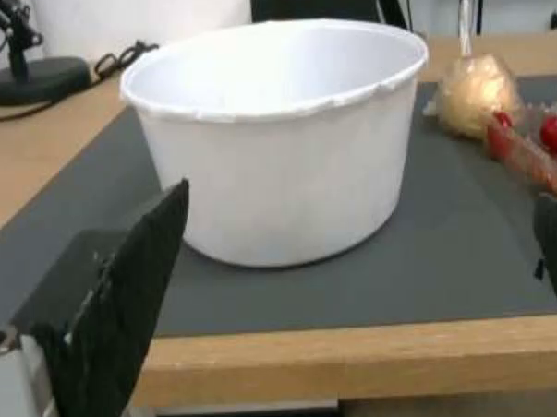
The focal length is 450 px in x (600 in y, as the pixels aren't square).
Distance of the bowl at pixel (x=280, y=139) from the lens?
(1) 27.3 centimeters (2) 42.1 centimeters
(1) 27.3 centimeters
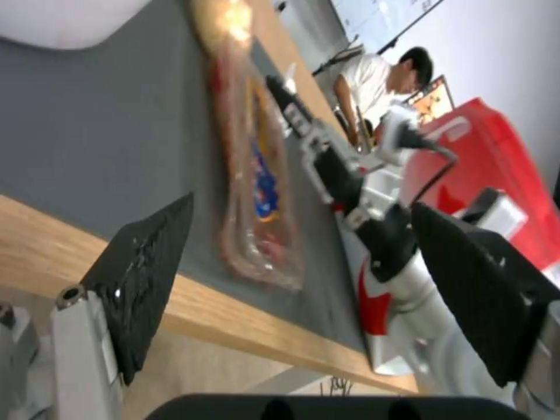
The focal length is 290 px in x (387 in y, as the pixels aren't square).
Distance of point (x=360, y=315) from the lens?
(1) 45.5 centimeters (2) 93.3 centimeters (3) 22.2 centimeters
(1) 45.5 centimeters
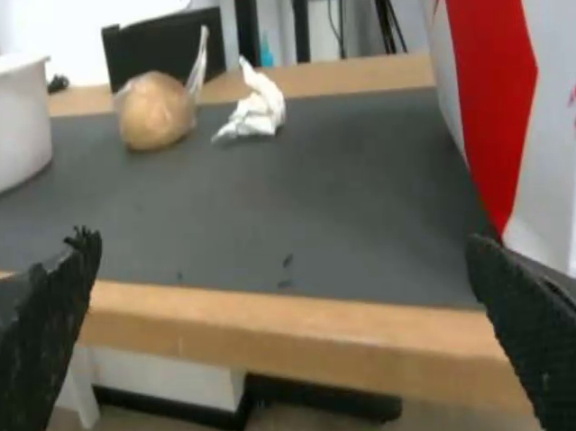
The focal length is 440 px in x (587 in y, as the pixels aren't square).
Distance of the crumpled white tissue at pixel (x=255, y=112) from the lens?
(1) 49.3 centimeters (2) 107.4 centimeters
(1) 49.3 centimeters
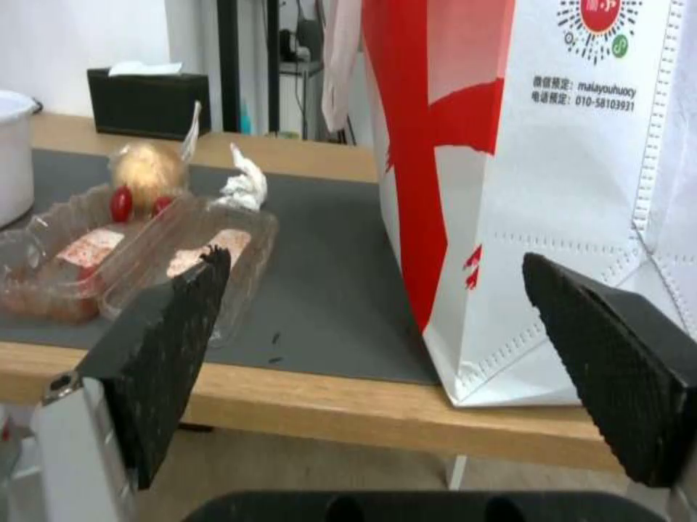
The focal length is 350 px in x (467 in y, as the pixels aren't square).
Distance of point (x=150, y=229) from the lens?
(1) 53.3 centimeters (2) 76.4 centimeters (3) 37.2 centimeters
(3) 37.2 centimeters
